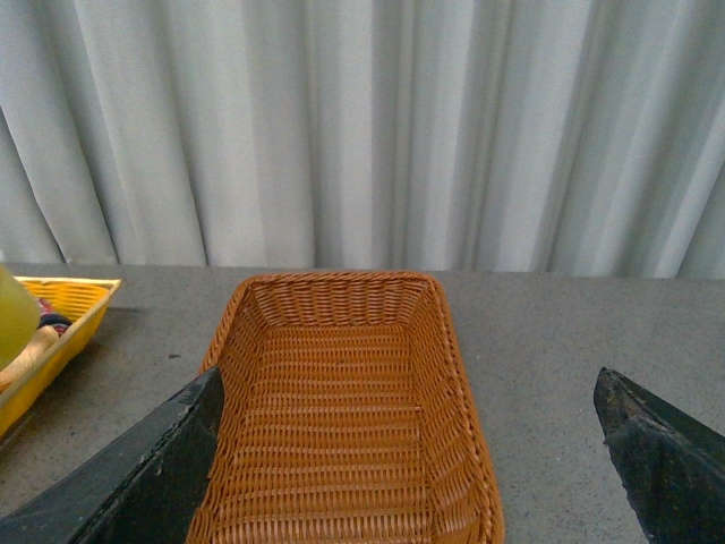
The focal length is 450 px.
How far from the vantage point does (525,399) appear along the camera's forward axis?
0.470 metres

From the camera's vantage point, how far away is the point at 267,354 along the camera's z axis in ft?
1.675

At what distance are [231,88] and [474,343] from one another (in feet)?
1.454

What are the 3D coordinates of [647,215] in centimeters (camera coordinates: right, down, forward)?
(42.9, -9.3, 67.6)

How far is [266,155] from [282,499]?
43.0 centimetres

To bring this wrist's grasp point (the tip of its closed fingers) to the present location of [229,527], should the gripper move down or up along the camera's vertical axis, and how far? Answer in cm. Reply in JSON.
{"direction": "down", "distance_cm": 16.6}

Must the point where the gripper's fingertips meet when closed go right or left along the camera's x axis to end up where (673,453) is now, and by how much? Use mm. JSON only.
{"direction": "right", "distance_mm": 46}

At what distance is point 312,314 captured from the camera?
0.558 meters

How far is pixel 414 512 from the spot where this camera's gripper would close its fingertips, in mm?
298

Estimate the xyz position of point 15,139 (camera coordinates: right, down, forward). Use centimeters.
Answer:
(-46.3, -18.3, 59.5)

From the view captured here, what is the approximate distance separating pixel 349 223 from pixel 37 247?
48.8 centimetres

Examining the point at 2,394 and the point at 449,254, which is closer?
the point at 2,394

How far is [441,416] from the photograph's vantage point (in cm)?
39.8

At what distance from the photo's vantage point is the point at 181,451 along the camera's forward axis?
8.0 centimetres

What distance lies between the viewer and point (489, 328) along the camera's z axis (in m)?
0.580

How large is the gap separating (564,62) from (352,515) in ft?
1.820

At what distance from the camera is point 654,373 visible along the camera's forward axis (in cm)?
50.6

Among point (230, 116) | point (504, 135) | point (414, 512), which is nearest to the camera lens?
point (414, 512)

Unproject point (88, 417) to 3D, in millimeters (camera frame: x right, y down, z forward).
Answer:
(-275, 140, 448)

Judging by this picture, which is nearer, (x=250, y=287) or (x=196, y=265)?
(x=250, y=287)

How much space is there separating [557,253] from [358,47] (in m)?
0.437

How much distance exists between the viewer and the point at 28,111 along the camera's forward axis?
22.63 inches

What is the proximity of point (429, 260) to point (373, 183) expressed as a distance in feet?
0.528

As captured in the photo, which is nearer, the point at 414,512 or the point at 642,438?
the point at 642,438

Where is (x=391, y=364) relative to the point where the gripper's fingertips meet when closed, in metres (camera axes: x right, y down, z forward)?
(0.023, 0.073, 0.394)

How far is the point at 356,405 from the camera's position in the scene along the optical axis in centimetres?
44.5

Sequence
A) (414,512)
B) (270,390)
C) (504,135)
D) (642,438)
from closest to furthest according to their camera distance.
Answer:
(642,438) → (414,512) → (270,390) → (504,135)
